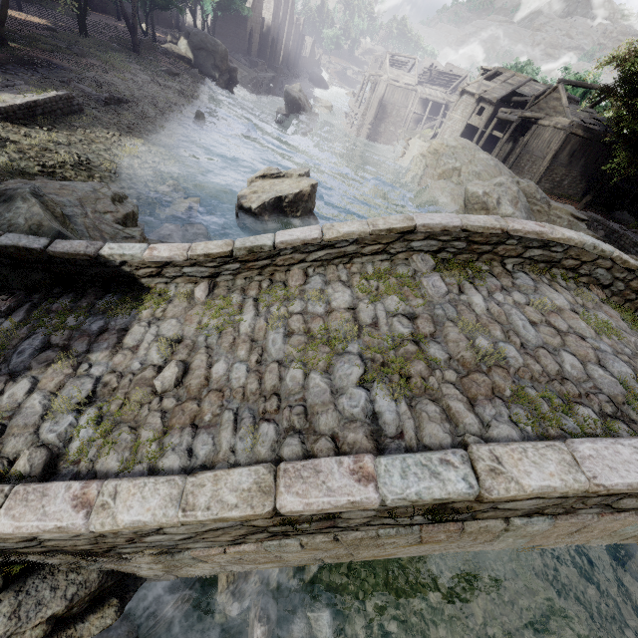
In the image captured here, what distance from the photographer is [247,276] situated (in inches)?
214

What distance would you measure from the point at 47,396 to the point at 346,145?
119 feet

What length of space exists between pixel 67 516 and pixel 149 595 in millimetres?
2624

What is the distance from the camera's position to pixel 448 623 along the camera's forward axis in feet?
17.3

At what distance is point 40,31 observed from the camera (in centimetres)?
2003

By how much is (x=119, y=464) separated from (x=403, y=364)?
10.5ft

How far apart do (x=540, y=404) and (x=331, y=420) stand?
2.14m

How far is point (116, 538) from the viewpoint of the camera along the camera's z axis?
273 cm

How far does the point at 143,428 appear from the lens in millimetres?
3572

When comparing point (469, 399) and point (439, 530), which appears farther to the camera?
point (469, 399)

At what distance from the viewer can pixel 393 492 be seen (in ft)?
7.24

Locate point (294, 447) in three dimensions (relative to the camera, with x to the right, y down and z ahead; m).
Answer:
(-0.25, 1.29, 3.21)

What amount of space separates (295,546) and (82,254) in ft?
16.8

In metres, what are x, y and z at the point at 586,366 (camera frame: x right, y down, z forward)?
(3.27, 0.58, 3.90)

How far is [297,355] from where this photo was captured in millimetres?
4070

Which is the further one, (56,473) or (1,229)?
(1,229)

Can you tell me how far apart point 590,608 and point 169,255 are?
9.84 metres

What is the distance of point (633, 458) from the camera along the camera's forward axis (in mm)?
2277

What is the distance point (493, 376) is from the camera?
3.62 meters

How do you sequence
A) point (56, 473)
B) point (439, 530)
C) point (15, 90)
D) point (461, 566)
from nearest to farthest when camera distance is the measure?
point (439, 530) < point (56, 473) < point (461, 566) < point (15, 90)

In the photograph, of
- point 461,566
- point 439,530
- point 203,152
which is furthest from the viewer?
point 203,152

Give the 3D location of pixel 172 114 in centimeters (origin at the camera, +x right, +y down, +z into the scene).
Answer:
(-842, -1181, 1839)

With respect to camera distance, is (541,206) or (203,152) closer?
(203,152)
